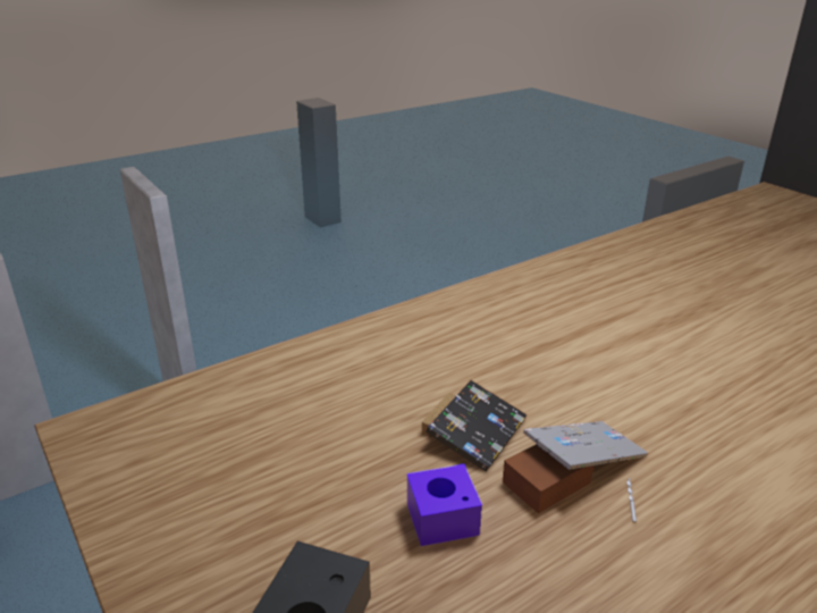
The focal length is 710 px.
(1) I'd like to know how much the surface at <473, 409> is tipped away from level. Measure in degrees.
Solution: around 17 deg
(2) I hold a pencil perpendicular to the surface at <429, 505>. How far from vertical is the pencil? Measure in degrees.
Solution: around 0 deg
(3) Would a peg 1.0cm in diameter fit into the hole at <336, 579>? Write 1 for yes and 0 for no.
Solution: 1
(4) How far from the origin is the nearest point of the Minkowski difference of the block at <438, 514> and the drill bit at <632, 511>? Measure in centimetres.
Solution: around 18.9cm
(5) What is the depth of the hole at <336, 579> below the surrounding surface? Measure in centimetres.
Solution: around 0.5cm
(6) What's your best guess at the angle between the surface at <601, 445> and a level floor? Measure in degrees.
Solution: around 20 deg
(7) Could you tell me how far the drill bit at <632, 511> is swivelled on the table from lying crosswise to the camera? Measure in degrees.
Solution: around 80 deg
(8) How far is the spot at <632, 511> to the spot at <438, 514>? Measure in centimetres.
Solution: around 25.1cm
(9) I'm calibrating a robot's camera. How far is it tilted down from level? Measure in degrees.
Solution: around 29 deg
